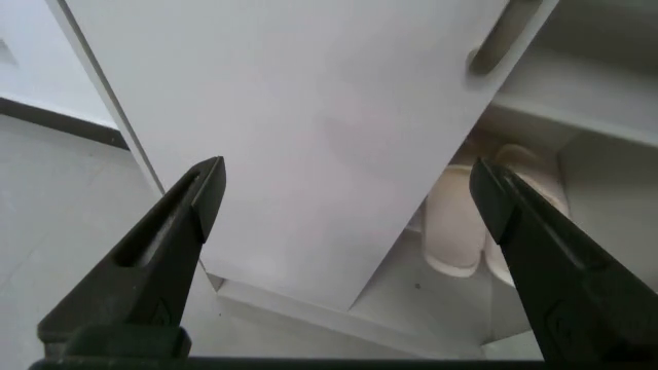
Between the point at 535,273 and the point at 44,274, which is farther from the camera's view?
the point at 44,274

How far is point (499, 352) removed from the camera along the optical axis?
0.488m

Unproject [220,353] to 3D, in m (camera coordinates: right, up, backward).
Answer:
(-0.186, -0.295, -0.581)

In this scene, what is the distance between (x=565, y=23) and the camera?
310mm

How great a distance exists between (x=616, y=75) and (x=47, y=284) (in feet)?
2.864

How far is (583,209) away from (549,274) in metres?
0.445

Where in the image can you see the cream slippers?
(459,222)

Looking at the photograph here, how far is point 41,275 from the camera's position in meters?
0.630

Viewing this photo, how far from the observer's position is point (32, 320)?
587 mm

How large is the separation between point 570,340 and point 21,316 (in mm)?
812

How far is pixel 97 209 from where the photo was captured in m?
0.710

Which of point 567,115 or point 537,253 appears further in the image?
point 567,115

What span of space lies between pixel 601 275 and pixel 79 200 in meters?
0.871

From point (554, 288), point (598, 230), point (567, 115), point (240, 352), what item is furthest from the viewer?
point (240, 352)

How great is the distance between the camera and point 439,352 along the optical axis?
50.9 cm

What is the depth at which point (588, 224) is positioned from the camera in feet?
1.368

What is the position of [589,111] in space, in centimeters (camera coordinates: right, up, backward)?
(19.5, 5.4, -24.8)

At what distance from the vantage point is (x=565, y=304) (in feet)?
0.250
